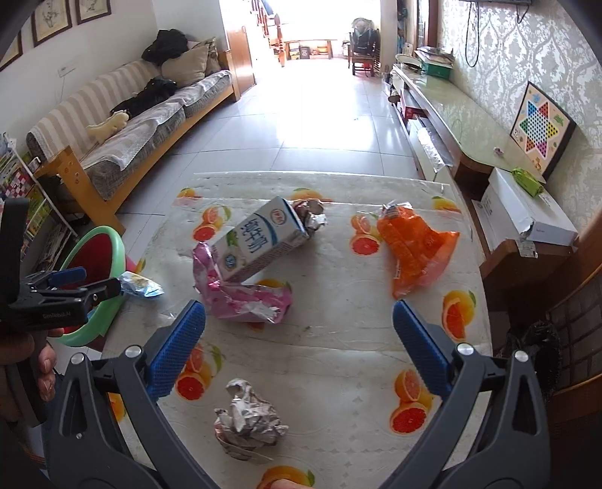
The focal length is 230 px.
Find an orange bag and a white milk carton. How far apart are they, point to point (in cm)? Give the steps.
Orange bag: at (409, 245), depth ≈ 25.5 cm
White milk carton: at (259, 237), depth ≈ 25.3 cm
Gap across the image ≈ 17.6 cm
Depth gap = 25.5 − 25.3 = 0.2 cm
Straight-line distance = √(gap across the image² + depth gap²) = √(17.6² + 0.2²) = 17.6 cm
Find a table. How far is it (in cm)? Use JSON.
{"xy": [338, 339], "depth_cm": 23.6}
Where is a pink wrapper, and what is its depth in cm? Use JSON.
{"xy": [244, 297], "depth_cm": 24.9}
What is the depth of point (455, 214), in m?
0.33
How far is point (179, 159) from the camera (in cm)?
140.6
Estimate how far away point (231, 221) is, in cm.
36.2
